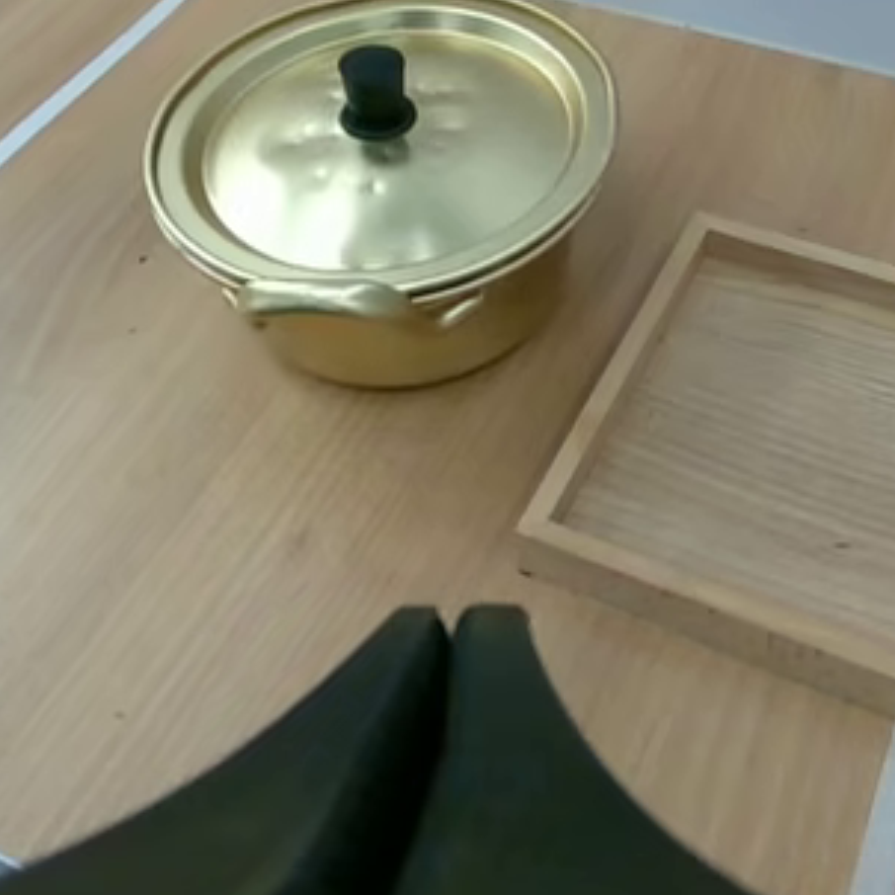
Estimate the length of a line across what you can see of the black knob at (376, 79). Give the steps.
Actual size ≈ 3.1 cm
Endpoints: (375, 45), (380, 136)
Size in pixels = √((380 - 375)² + (136 - 45)²) = 91 px
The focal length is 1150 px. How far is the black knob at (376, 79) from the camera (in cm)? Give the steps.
Distance from the camera = focal length · actual size / size in pixels = 1150 · 3.1 / 91 = 39.2 cm
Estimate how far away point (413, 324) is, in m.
0.37
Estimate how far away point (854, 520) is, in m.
0.38
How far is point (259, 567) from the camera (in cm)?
38.2
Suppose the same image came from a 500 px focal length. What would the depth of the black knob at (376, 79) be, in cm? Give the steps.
Distance from the camera = focal length · actual size / size in pixels = 500 · 3.1 / 91 = 17.0 cm
